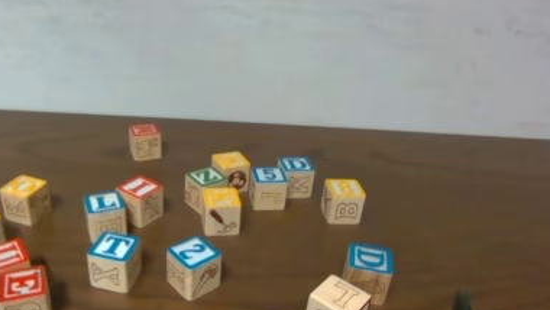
### Let me know the depth of the surface at (133, 277). Answer in cm. Answer in JSON.
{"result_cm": 32.6}

### If you stretched a string from the surface at (225, 242) straight to the surface at (133, 277), how long would it be, in cm? Answer in JSON.
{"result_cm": 8.9}

### how much further is the surface at (225, 242) than the surface at (185, 268) from the cam
Answer in cm. Answer in JSON.
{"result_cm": 7.4}

### Give the depth of the surface at (177, 216) relative to the camera. Answer in cm. Answer in JSON.
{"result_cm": 41.7}

### How far does the camera sit from the surface at (350, 291), in cm? Answer in JSON.
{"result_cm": 30.8}

### Depth of the surface at (246, 254) from the viewer, in cm? Answer in JSON.
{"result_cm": 38.1}

